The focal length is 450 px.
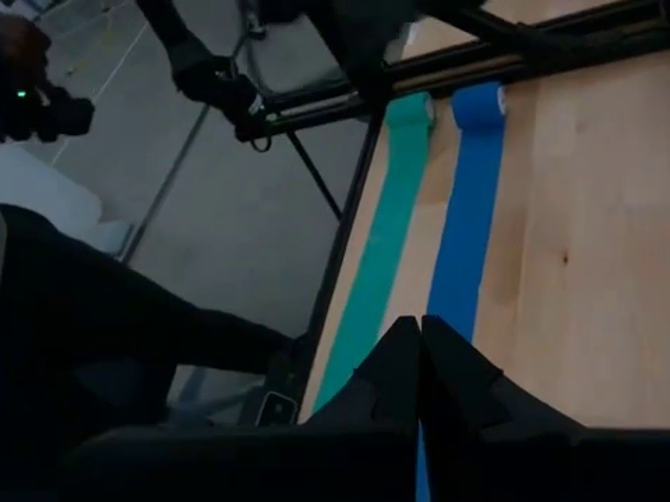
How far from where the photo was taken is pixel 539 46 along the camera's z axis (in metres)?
0.479

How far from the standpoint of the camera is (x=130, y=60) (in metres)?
3.793

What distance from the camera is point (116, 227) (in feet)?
3.667

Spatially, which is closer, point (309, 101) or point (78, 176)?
point (309, 101)

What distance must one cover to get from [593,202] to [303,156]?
0.520m

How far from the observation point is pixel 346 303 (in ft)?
1.607

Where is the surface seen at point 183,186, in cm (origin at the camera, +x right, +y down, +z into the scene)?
(-76.0, -32.8, 235.1)

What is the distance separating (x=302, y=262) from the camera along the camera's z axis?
1.647 m

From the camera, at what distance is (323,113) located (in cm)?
67.6

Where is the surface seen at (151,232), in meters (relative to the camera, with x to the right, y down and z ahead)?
(-0.896, -0.092, 2.293)

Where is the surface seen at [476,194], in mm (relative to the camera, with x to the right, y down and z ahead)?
(151, -60, 470)

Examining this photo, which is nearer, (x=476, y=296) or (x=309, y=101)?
(x=476, y=296)

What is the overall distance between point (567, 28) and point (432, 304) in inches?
14.14

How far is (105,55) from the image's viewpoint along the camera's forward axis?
4.203 metres

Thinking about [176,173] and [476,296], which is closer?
[476,296]

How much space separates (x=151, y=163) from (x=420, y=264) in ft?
8.247

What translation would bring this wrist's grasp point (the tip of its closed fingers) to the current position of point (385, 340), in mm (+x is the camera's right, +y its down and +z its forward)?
(-10, -2, -21)

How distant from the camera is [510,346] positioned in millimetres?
372

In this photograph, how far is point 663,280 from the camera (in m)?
0.333

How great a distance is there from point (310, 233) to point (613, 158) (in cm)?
134.3

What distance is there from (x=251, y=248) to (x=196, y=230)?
0.403 meters

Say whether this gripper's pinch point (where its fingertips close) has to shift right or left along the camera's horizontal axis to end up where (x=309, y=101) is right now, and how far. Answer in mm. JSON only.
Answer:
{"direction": "left", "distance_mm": 59}

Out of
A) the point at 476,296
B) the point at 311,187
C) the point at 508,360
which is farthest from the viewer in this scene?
the point at 311,187

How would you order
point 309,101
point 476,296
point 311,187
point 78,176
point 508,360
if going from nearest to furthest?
point 508,360 → point 476,296 → point 309,101 → point 311,187 → point 78,176

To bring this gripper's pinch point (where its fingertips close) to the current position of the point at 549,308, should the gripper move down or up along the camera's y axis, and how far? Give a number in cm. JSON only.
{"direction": "down", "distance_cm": 3.1}

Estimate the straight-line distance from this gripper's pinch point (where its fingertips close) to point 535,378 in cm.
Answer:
29.1

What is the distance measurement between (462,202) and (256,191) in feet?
5.317
